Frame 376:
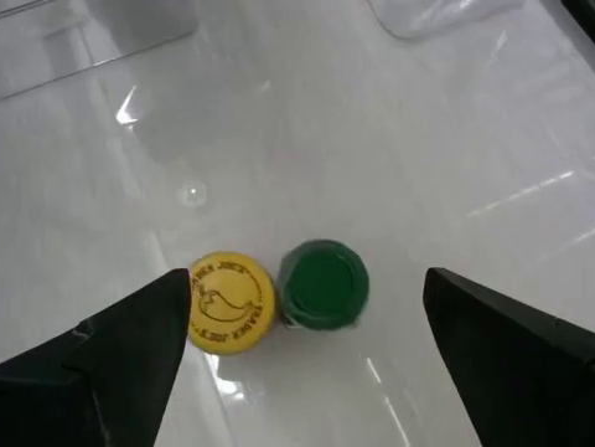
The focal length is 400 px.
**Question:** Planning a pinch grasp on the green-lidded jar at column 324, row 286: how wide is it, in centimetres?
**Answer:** To fit around the green-lidded jar at column 324, row 286, the fingers should spread 4.6 centimeters.

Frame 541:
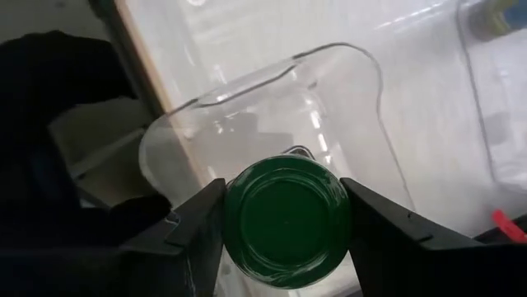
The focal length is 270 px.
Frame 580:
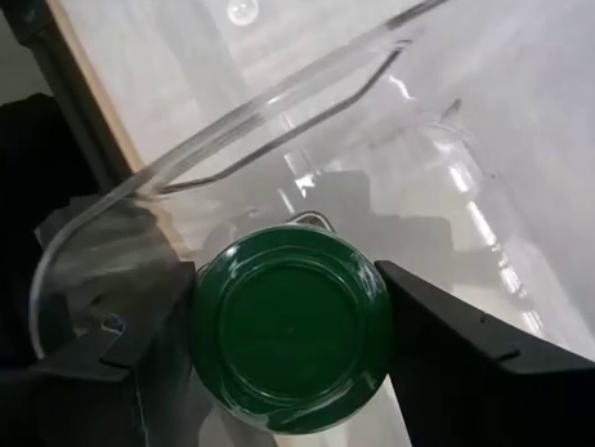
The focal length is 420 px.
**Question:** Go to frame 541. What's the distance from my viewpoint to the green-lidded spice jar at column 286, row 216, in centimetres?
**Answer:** Looking through the camera, the green-lidded spice jar at column 286, row 216 is about 8.8 centimeters away.

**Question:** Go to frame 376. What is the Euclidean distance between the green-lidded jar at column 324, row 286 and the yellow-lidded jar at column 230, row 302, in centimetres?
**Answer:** The direct distance between the green-lidded jar at column 324, row 286 and the yellow-lidded jar at column 230, row 302 works out to 4.6 centimeters.

